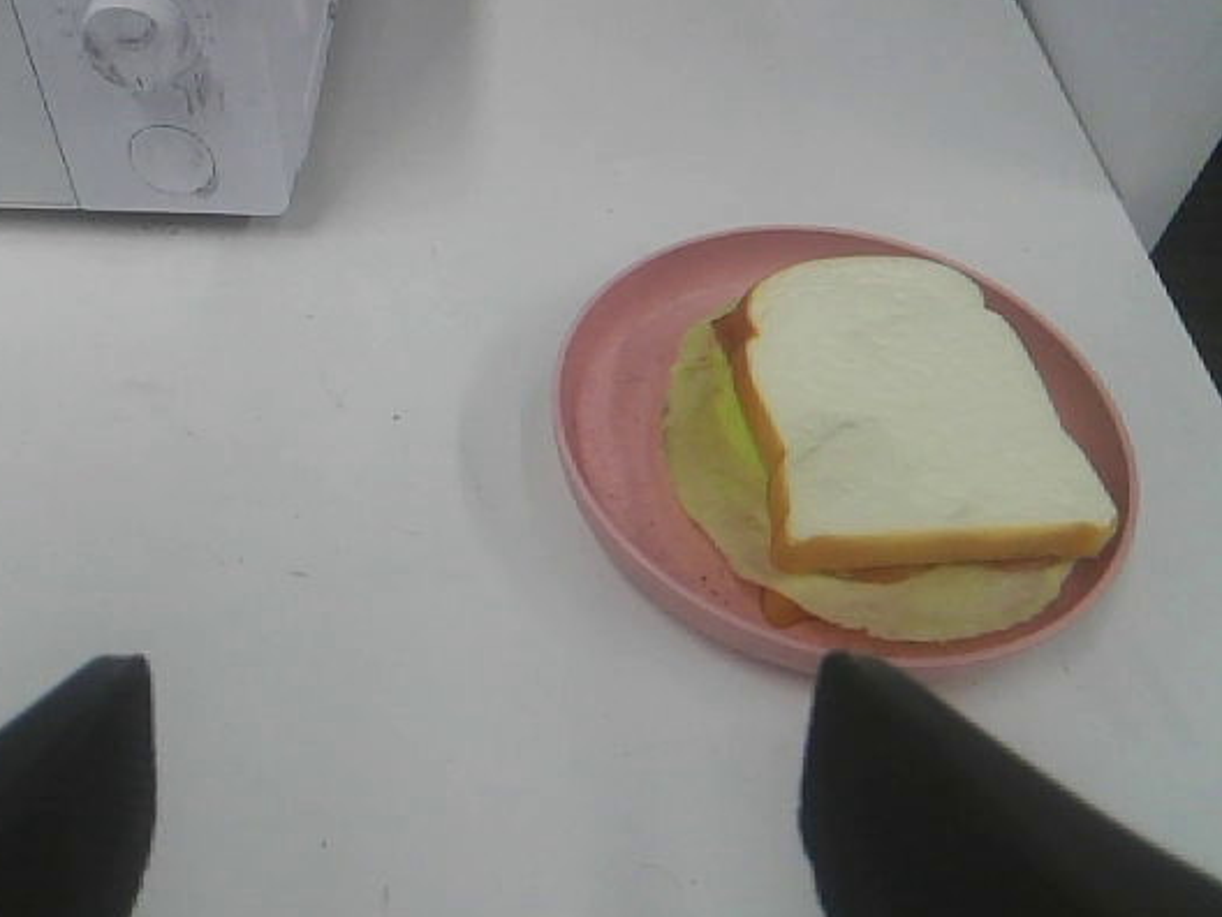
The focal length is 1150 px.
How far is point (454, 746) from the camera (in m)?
0.38
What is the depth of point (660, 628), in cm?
40.4
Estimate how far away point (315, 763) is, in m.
0.37
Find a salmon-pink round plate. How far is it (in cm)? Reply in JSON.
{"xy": [619, 353], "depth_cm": 47.1}
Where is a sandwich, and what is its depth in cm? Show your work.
Position in the image: (871, 452)
Opposite edges: (767, 278), (973, 635)
Size in the image = √((973 − 767)² + (635 − 278)²) = 412 px
True size ≈ 14.9 cm
Distance = focal length × true size ÷ size in the image = 1150 × 14.9 ÷ 412 = 41.6 cm
